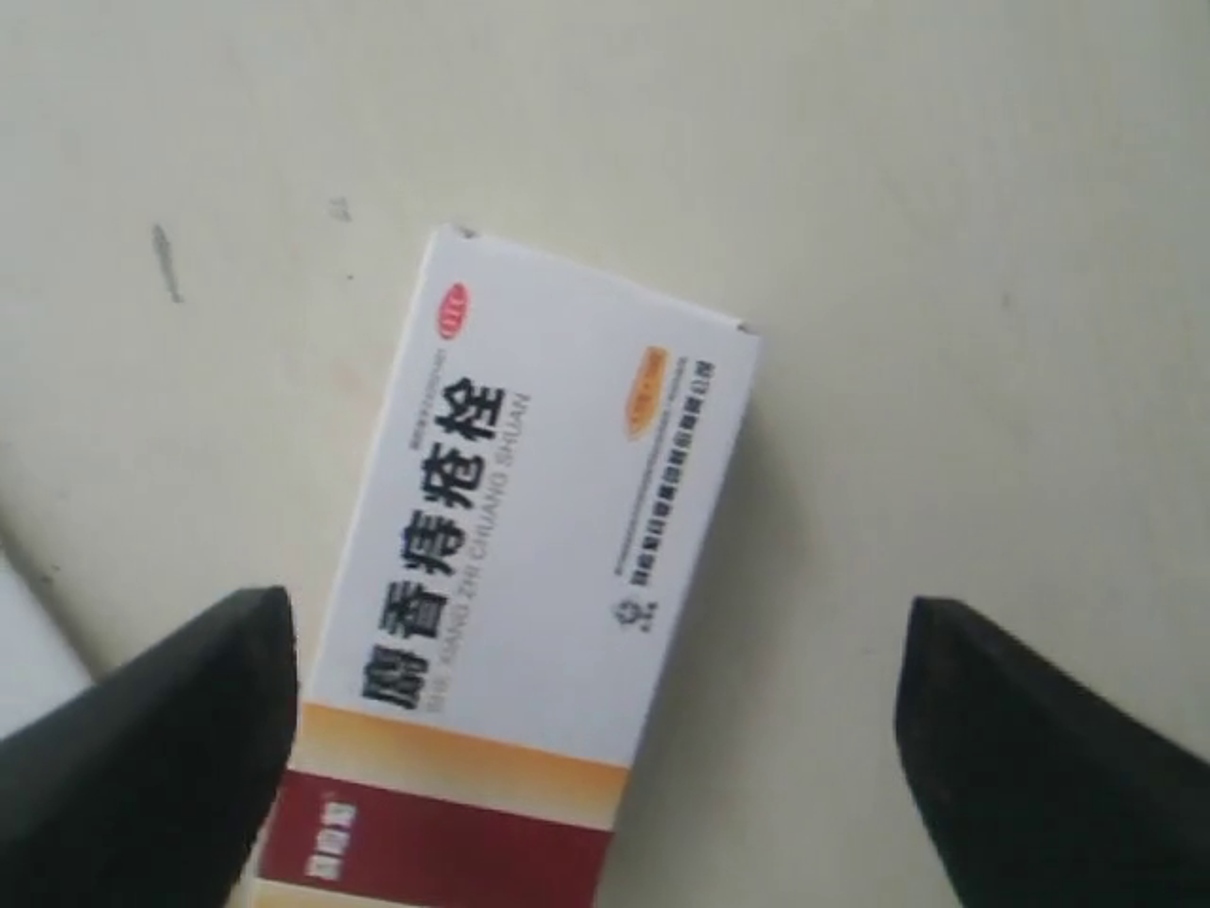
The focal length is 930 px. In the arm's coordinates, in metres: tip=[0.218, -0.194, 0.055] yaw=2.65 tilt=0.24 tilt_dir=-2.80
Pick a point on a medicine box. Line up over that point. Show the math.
Medicine box: pixel (539, 606)
Where the gripper would land: (573, 561)
Error right in the image ≈ -0.006 m
Error up in the image ≈ -0.008 m
Image right, in the arm's axes = (cos(yaw), sin(yaw)) = (cos(2.65), sin(2.65)) = (-0.882, 0.472)
Image up, in the arm's axes = (-sin(yaw), cos(yaw)) = (-0.472, -0.882)
Move = error right × image right + error up × image up = -0.006 × (-0.882, 0.472) + (-0.008) × (-0.472, -0.882) = (0.009, 0.004) m
Goal = tip + move = (0.218, -0.194) + (0.009, 0.004) = (0.227, -0.190) m
Distance to move = √(0.009² + 0.004²) = 0.010 m
Lined up before the move (within 0.02 m)? 0.010 < 0.02, so yes
